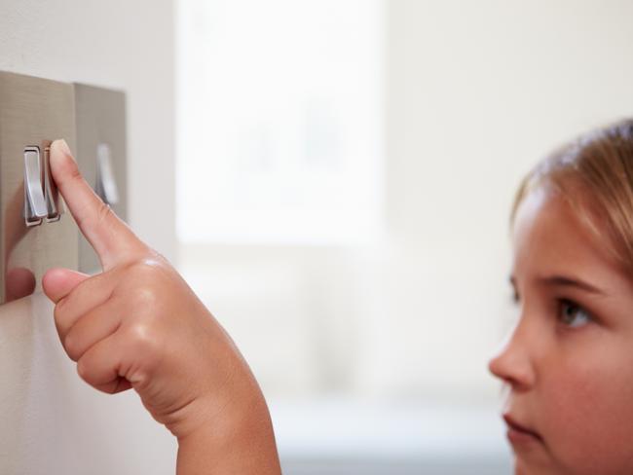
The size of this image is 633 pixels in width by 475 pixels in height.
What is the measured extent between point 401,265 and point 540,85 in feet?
3.14

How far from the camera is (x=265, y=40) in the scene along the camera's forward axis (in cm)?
375

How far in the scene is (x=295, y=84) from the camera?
380 cm

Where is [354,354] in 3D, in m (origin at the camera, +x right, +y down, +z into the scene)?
(0.16, 0.49, 3.67)

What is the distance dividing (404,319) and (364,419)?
2.58 ft

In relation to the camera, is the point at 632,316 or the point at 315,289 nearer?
the point at 632,316

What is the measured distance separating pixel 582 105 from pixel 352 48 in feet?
3.31

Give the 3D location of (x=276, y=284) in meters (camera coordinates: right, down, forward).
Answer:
(-0.17, 0.20, 3.69)

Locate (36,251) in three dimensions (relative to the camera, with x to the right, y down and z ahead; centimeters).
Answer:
(-14, 1, 43)

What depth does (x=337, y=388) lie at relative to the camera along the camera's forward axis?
12.0ft

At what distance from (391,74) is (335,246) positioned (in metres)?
0.76

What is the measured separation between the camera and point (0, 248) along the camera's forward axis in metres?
0.39

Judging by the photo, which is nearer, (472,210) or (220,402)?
(220,402)

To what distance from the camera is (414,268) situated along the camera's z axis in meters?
3.71

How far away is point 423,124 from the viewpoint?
3684 mm

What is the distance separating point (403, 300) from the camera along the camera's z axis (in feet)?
12.1

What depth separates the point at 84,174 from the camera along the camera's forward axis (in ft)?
1.62

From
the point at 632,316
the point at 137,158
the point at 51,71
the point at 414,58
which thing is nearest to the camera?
the point at 51,71

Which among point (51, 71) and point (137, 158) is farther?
point (137, 158)

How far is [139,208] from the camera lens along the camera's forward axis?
636 mm

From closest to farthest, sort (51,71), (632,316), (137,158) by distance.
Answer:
(51,71) < (137,158) < (632,316)

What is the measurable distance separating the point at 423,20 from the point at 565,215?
2.84 metres

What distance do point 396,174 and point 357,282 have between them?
0.49 metres
